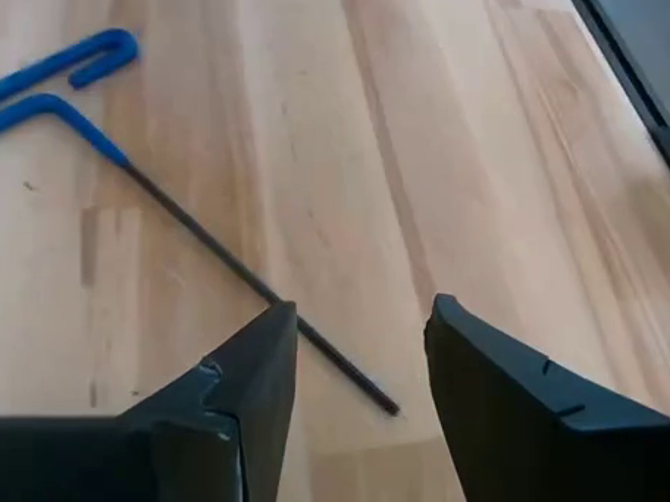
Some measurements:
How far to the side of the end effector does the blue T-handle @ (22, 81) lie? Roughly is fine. left 0.11 meters
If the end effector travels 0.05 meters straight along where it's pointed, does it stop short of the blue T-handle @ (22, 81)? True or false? true
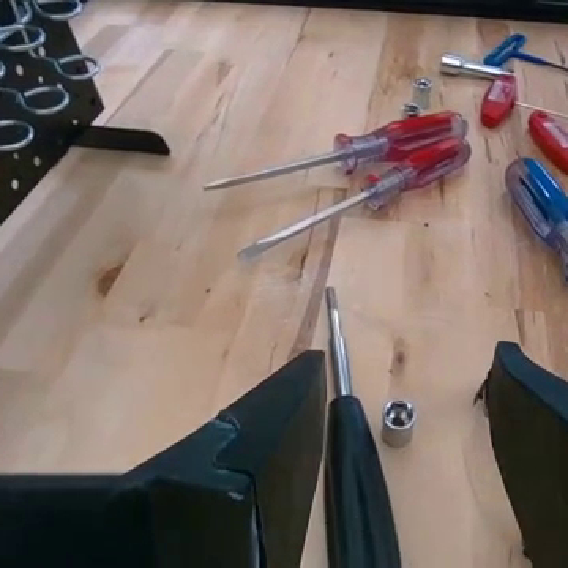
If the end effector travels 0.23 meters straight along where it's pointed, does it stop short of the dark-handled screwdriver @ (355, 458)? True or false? false
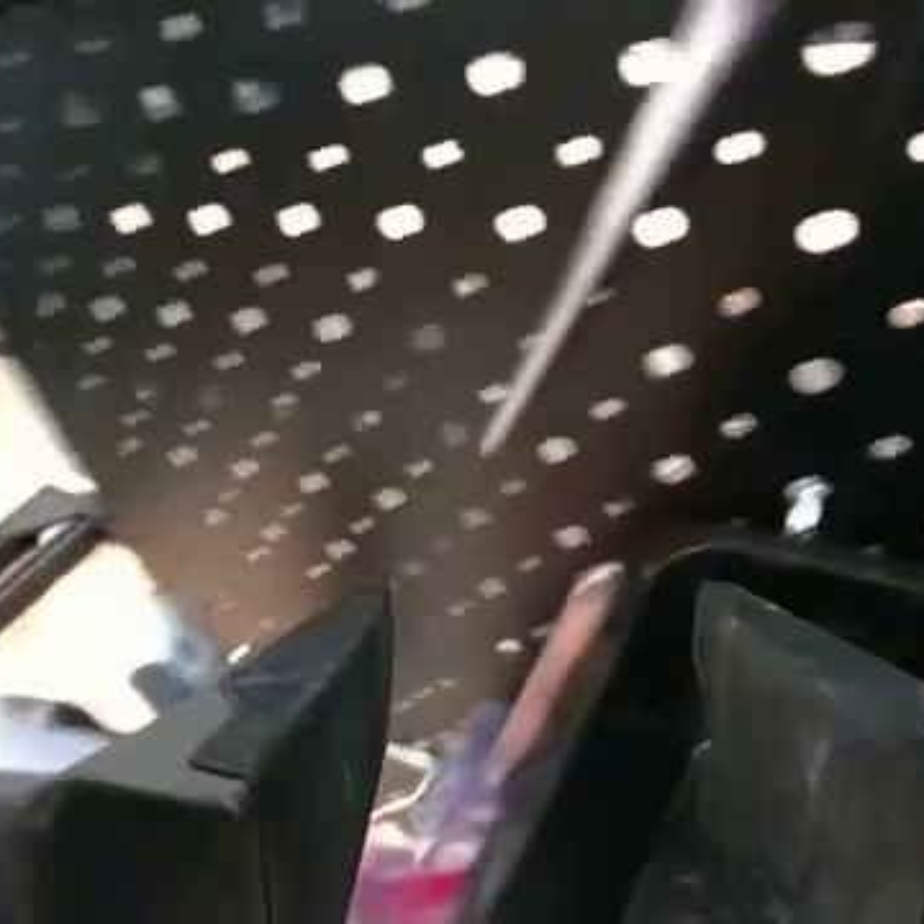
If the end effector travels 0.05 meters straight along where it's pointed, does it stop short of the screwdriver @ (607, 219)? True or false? false
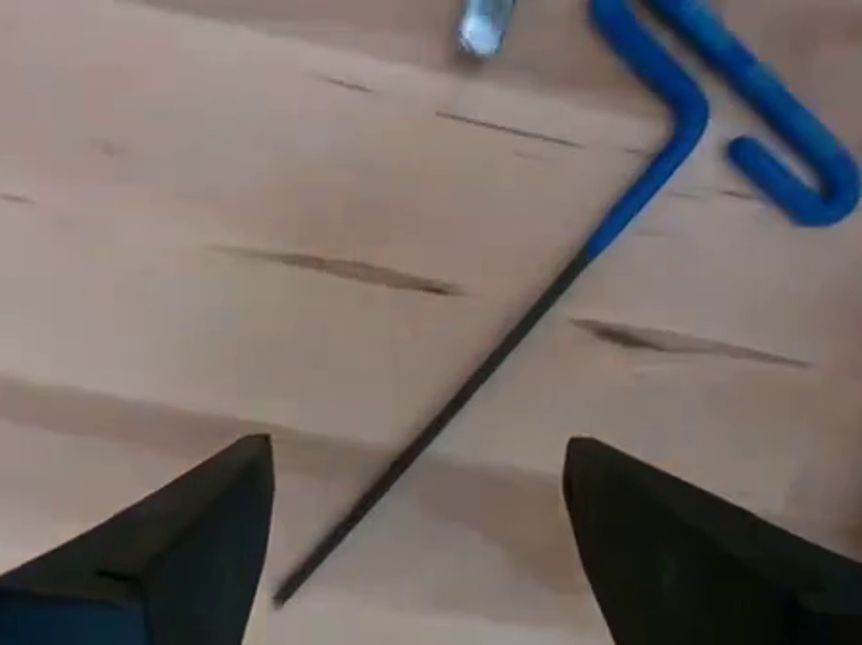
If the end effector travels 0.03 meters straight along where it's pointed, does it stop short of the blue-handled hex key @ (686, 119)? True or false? true
